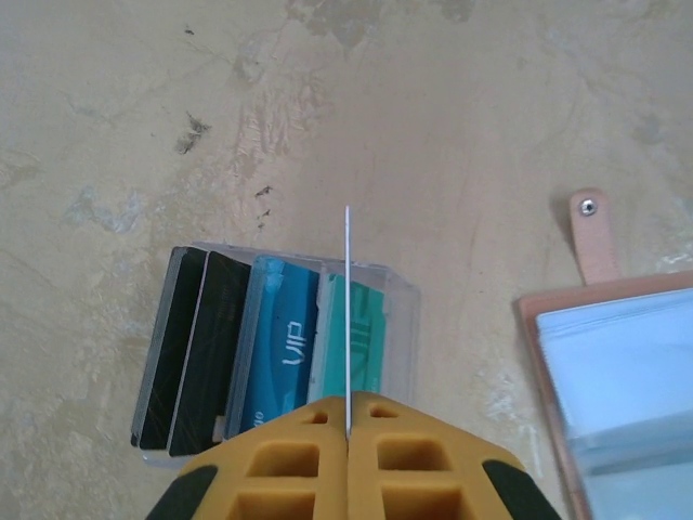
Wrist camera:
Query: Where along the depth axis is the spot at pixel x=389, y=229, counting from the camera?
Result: Roughly 0.269 meters.
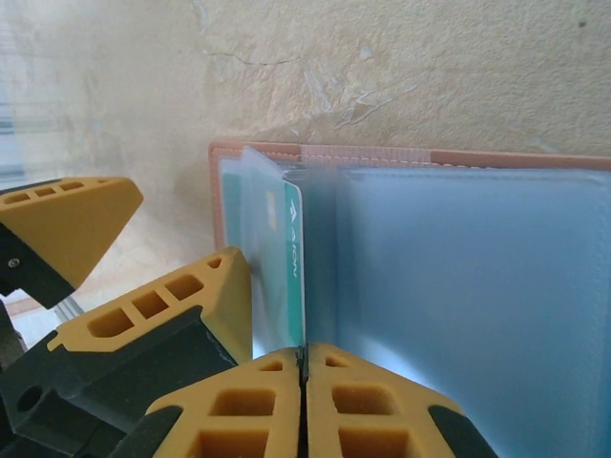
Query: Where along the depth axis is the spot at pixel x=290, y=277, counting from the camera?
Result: Roughly 0.108 meters.
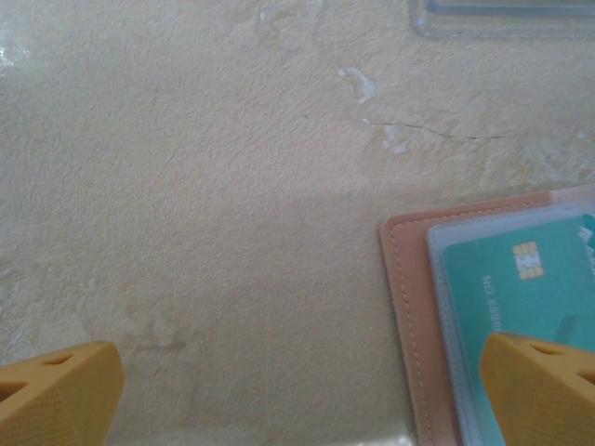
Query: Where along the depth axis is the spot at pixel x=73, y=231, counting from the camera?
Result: Roughly 0.112 meters.
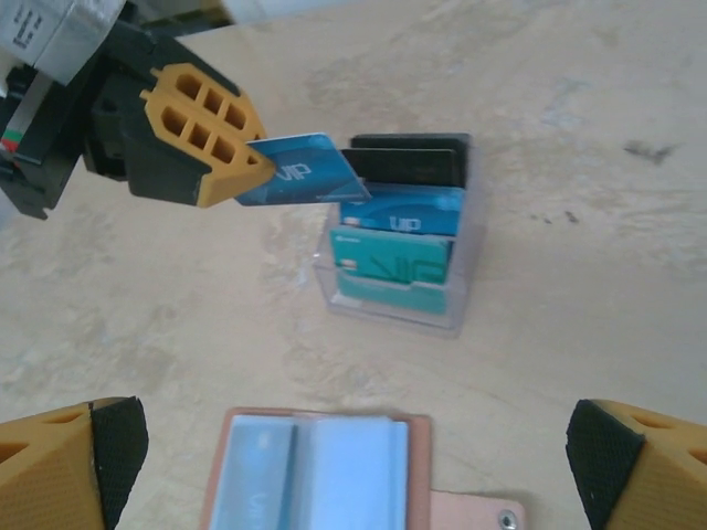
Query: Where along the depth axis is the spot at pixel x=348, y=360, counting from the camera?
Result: Roughly 0.324 meters.
